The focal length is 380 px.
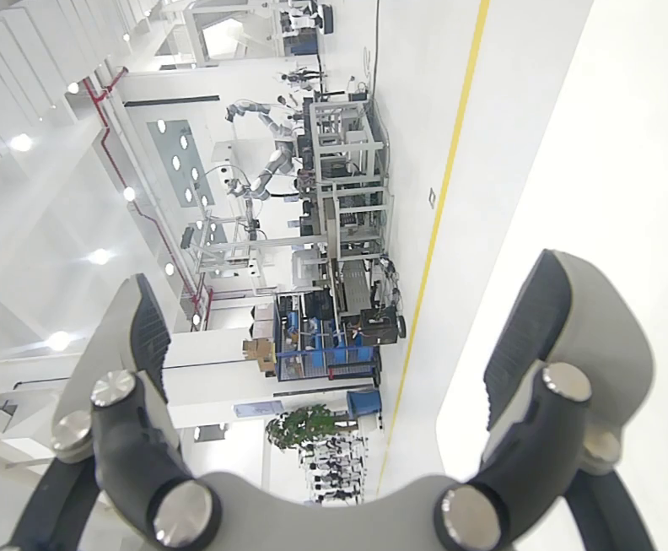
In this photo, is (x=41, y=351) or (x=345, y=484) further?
(x=345, y=484)

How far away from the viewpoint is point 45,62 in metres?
3.210

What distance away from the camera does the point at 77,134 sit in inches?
189.17

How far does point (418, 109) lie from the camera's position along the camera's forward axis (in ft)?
9.548

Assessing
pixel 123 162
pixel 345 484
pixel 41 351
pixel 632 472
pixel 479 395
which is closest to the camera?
pixel 632 472

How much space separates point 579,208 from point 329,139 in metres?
4.225

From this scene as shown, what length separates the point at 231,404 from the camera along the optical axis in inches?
239.96

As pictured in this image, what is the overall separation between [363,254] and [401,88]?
2.009m

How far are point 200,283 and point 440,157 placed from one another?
5.354 meters

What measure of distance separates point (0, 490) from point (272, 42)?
7.397m

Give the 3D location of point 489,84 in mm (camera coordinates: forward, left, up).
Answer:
(1831, -786, 972)

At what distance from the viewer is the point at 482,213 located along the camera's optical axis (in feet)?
6.698

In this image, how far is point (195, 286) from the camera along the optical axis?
7115mm

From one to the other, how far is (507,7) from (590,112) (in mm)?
1808

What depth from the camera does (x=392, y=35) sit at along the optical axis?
3.335 m

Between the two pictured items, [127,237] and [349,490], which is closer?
[127,237]

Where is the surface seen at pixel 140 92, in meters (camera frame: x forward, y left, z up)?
(5.920, 3.187, 3.034)

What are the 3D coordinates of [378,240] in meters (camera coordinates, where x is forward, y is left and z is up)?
(4.738, -0.553, 0.462)

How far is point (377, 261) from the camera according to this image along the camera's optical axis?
4729 millimetres

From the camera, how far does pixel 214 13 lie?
17.396 feet

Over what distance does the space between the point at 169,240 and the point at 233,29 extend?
376.3 centimetres

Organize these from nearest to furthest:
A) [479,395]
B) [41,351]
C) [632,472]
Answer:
[632,472], [479,395], [41,351]

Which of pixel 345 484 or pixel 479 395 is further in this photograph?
pixel 345 484
